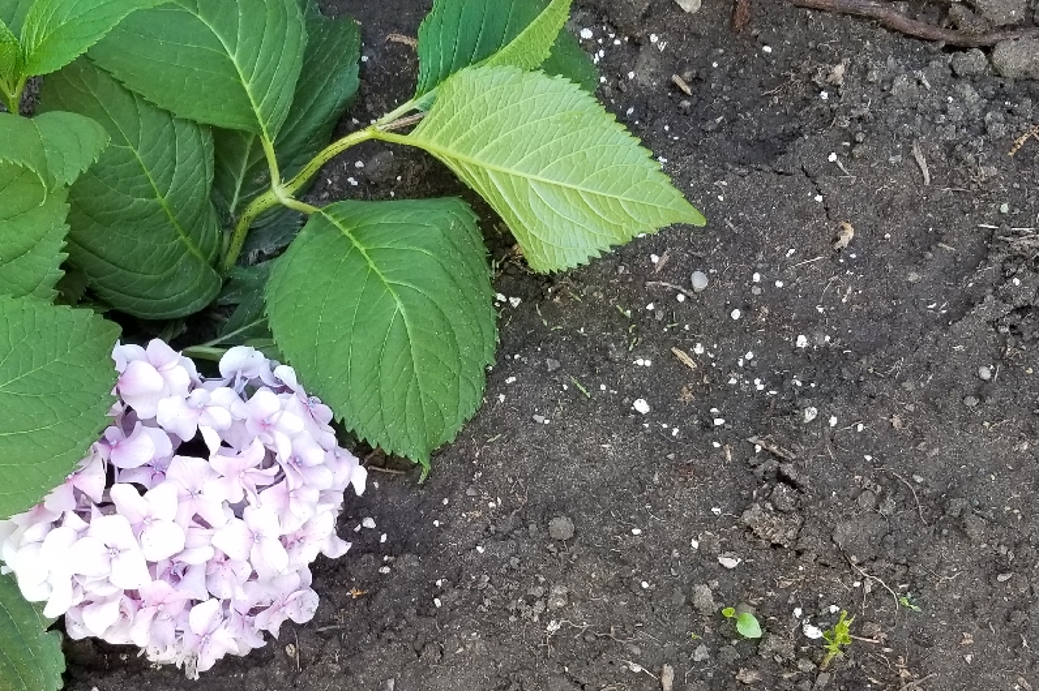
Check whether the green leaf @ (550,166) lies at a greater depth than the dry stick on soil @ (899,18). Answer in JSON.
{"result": false}
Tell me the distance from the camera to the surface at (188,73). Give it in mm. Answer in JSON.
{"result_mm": 827}
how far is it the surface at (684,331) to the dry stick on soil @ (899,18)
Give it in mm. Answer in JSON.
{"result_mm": 199}
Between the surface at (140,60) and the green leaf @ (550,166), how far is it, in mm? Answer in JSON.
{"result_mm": 197}
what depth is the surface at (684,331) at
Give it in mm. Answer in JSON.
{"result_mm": 892}
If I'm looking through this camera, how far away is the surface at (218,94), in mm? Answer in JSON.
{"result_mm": 829}
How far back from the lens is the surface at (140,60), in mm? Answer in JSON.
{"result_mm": 820}
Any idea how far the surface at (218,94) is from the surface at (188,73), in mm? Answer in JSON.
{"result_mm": 17}
